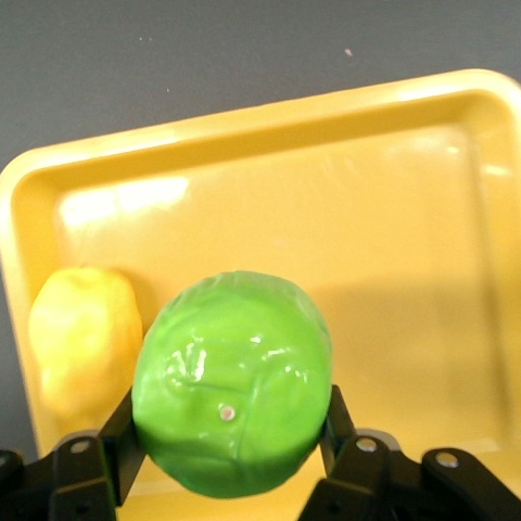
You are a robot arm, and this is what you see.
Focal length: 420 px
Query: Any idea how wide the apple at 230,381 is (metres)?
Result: Roughly 0.059 metres
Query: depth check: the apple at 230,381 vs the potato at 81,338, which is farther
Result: The potato
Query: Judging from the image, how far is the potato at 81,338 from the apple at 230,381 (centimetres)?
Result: Roughly 14.6 centimetres
